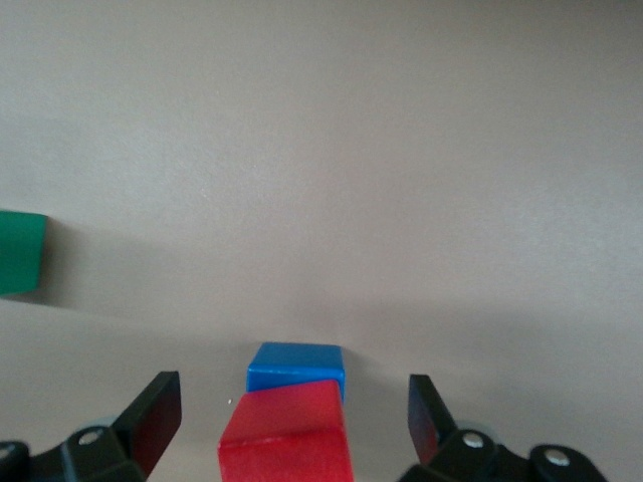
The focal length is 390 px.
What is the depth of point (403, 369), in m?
0.240
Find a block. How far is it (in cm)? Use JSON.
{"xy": [284, 436], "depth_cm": 14.3}
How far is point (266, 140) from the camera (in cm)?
24.3
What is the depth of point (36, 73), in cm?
24.7
